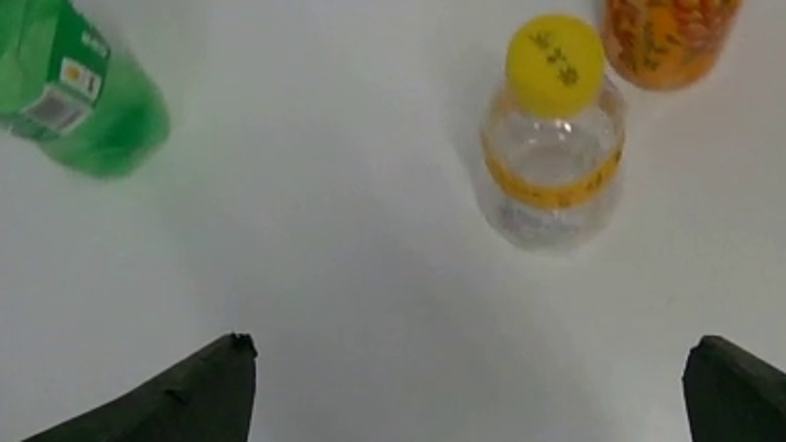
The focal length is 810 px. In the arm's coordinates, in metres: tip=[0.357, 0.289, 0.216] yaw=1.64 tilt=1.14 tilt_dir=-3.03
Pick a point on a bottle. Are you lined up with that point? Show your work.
Bottle: at (11, 43)
Going straight down, the gripper lands at: (514, 425)
Offset right in the picture ≈ -0.192 m
Offset up in the picture ≈ 0.141 m
Picture right, in the arm's axes = (cos(yaw), sin(yaw)) = (cos(1.64), sin(1.64)) = (-0.069, 0.998)
Picture up, in the arm's axes = (-sin(yaw), cos(yaw)) = (-0.998, -0.069)
Move = offset right × picture right + offset up × picture up = -0.192 × (-0.069, 0.998) + 0.141 × (-0.998, -0.069) = (-0.127, -0.201) m
Target = tip + move = (0.357, 0.289) + (-0.127, -0.201) = (0.230, 0.088) m
Distance to move = √((-0.127)² + (-0.201)²) = 0.238 m
Lined up (within 0.02 m)? 0.238 ≥ 0.02, so no
